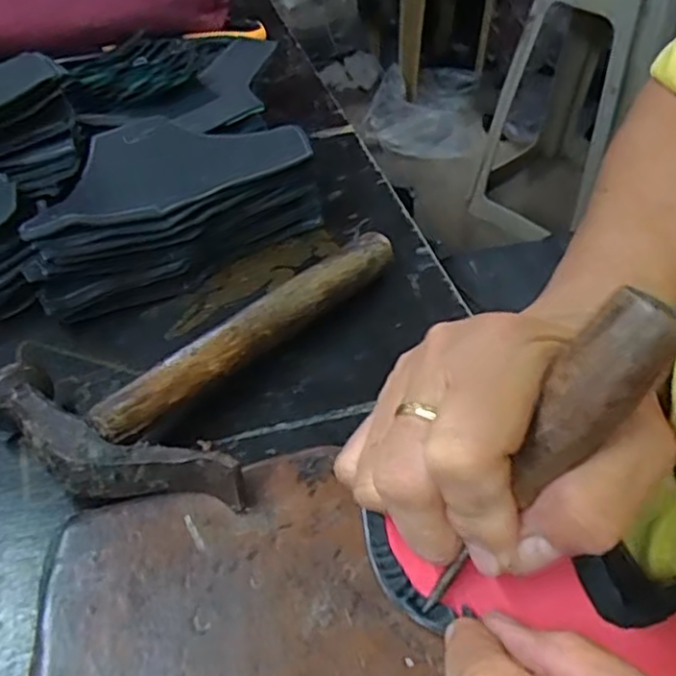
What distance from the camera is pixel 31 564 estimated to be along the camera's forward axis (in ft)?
0.810

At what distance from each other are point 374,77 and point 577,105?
0.628 m

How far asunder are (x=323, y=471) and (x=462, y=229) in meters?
1.315

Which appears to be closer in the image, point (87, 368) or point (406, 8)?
point (87, 368)

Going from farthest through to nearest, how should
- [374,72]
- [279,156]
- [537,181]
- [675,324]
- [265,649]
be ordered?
[374,72]
[537,181]
[279,156]
[265,649]
[675,324]

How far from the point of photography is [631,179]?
1.047 ft

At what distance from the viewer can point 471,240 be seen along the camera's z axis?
1493 millimetres

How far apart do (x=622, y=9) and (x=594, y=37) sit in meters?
0.362

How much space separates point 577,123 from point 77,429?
5.179ft

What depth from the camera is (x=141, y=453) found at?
0.238m

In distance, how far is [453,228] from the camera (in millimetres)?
1502

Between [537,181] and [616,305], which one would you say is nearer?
[616,305]

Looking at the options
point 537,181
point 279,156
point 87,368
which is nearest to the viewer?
point 87,368

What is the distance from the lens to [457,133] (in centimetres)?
177.0

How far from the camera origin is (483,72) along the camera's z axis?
1.794 m

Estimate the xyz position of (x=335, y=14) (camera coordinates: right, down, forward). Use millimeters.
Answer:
(-6, -895, 1840)

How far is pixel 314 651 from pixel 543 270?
1.763 ft

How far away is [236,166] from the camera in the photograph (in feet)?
1.139

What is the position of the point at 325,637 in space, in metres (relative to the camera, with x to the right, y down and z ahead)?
(-0.004, 0.090, 0.213)

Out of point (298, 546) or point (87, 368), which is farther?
point (87, 368)

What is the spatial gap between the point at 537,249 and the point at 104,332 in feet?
1.648

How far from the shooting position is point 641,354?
0.592 ft

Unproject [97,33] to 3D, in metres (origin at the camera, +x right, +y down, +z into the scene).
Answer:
(-0.183, -0.232, 0.501)
